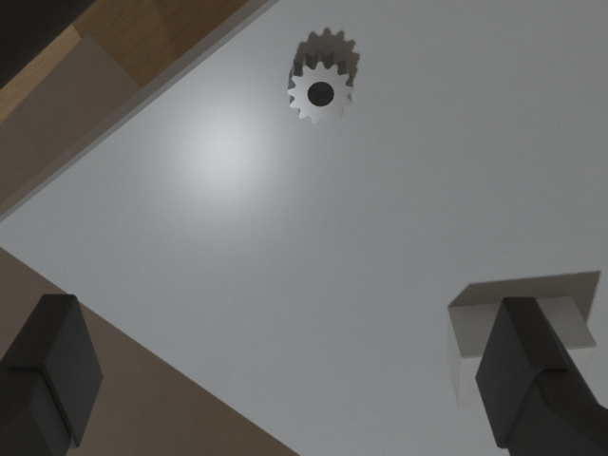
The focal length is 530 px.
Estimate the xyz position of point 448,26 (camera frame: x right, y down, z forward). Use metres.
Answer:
(0.053, -0.074, 0.196)

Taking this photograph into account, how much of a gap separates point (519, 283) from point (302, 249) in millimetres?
115

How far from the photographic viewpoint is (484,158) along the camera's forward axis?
0.757 feet

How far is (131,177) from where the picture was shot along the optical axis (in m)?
0.237

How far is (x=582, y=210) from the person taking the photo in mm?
248

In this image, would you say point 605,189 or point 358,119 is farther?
point 605,189

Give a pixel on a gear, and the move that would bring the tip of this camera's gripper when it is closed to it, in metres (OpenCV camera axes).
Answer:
(327, 98), offset (0.012, -0.073, 0.097)

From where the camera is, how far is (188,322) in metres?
0.297

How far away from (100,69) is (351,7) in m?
0.959

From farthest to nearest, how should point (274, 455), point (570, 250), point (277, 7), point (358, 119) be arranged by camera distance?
point (274, 455) > point (570, 250) > point (358, 119) > point (277, 7)

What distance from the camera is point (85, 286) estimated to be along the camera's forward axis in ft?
0.918

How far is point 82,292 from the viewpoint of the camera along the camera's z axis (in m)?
0.282

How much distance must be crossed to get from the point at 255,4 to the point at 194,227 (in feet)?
0.344

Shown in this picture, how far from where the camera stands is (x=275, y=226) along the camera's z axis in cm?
25.4

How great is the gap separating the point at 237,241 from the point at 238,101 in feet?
0.243

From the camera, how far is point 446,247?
26.2 cm

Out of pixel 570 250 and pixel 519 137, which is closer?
pixel 519 137

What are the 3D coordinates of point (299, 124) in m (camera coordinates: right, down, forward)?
(-0.002, -0.043, 0.221)
